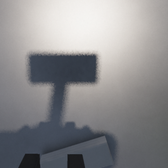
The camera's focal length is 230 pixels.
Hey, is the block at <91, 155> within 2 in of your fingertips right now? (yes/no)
No.
